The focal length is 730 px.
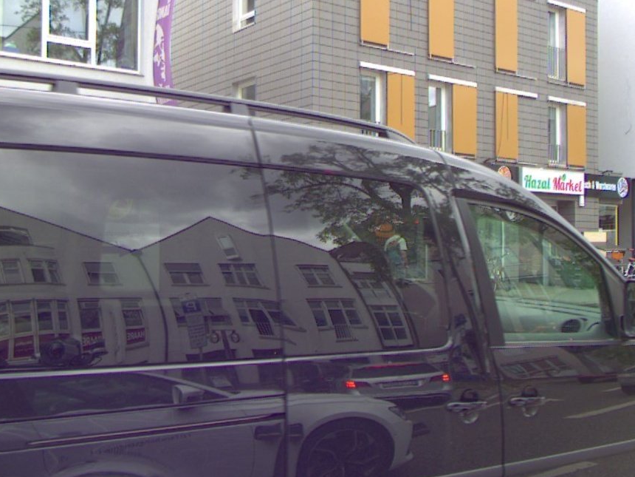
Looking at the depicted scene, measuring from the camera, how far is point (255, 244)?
251cm

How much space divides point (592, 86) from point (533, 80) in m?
5.78

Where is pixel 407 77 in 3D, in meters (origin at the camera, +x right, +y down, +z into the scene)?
(2.20, -3.96, 19.26)

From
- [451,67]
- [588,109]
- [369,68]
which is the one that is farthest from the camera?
[588,109]

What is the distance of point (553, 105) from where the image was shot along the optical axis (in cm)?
2392

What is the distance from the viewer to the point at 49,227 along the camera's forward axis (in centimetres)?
169

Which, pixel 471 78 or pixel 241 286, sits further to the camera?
pixel 471 78

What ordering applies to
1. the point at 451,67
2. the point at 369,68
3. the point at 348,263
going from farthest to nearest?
the point at 451,67, the point at 369,68, the point at 348,263

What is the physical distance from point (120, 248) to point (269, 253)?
0.72 metres

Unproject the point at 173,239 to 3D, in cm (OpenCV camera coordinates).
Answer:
(-59, 1, 292)

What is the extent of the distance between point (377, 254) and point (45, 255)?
1.09 metres

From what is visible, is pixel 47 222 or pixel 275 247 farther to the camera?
pixel 275 247

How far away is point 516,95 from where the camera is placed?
22271 mm

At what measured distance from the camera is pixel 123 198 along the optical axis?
1.89 m

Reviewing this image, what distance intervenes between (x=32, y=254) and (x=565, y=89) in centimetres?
2409

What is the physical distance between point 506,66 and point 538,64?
1.47 metres

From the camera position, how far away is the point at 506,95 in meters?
22.0

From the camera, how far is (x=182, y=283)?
2.69 metres

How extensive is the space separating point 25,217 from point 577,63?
24.6 m

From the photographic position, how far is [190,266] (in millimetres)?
2660

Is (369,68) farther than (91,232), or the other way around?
(369,68)

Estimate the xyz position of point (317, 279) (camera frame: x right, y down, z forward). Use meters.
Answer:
(-0.01, 0.12, 2.24)

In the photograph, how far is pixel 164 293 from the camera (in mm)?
2830
